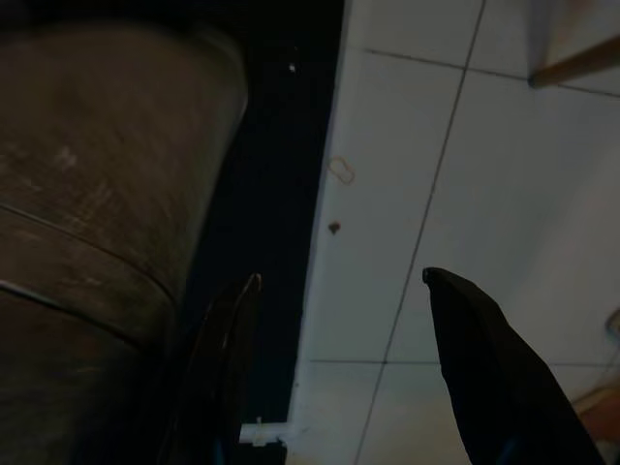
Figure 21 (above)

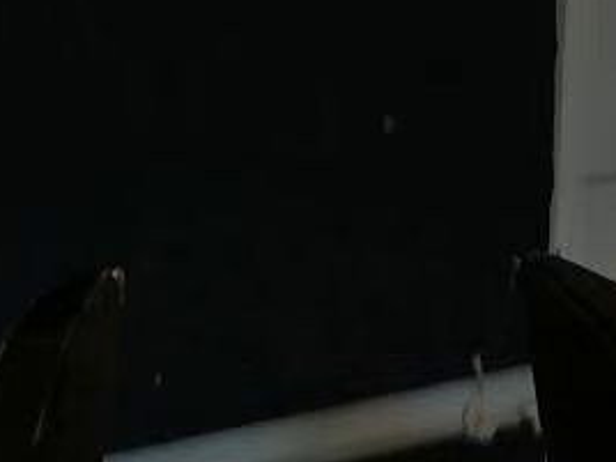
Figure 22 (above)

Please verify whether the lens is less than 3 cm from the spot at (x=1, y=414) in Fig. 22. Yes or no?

no

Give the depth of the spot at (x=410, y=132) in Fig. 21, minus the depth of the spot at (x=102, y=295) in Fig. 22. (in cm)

56.3 cm

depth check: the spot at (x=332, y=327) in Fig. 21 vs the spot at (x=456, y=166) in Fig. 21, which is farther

the spot at (x=332, y=327) in Fig. 21

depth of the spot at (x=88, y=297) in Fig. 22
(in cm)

roughly 9.5 cm

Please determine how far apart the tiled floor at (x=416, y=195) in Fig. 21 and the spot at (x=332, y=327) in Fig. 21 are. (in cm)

roughly 31.5 cm

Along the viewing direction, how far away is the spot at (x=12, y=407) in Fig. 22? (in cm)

roughly 7.8 cm

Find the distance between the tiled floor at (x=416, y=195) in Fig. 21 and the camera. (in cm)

roughly 69.6 cm

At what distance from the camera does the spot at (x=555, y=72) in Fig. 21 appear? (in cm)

roughly 59.4 cm

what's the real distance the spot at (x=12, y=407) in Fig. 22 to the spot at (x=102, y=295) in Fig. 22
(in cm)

roughly 2.4 cm

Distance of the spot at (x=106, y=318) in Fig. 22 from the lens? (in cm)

roughly 10.1 cm

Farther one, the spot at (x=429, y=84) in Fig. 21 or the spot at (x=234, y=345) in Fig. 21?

the spot at (x=429, y=84) in Fig. 21

